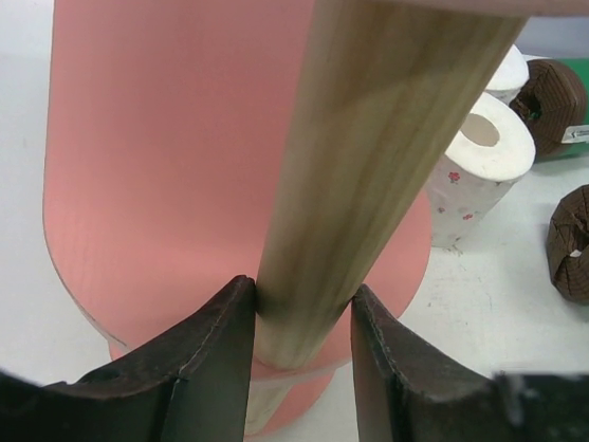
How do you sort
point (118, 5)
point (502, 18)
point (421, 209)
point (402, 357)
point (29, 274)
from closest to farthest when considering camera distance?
point (502, 18)
point (402, 357)
point (421, 209)
point (118, 5)
point (29, 274)

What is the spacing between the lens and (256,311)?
0.141 m

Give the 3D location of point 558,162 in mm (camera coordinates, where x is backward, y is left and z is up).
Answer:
(-563, -336, 75)

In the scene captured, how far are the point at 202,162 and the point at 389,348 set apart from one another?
0.158 m

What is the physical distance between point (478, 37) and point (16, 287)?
402mm

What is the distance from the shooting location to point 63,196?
0.665 ft

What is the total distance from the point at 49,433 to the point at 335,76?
5.8cm

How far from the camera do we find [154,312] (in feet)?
0.591

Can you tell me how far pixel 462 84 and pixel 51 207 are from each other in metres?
0.184

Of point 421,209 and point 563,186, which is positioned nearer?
point 421,209

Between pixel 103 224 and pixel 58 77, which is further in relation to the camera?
pixel 58 77

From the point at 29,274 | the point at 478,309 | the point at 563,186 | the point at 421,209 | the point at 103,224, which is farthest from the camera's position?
the point at 563,186

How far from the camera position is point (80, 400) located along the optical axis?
0.140 ft

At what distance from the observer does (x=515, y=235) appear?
0.485 metres

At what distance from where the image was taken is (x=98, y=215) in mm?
200

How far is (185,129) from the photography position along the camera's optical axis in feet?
0.756

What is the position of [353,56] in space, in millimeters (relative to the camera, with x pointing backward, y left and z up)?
(-66, -9, 24)

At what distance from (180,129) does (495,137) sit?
0.945 feet

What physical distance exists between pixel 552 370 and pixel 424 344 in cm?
39.2

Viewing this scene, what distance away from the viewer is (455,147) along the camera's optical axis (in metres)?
0.375

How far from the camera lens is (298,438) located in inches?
13.33

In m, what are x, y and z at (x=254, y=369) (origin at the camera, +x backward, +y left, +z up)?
(-0.170, 0.015, -0.056)

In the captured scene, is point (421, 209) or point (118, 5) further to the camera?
point (118, 5)
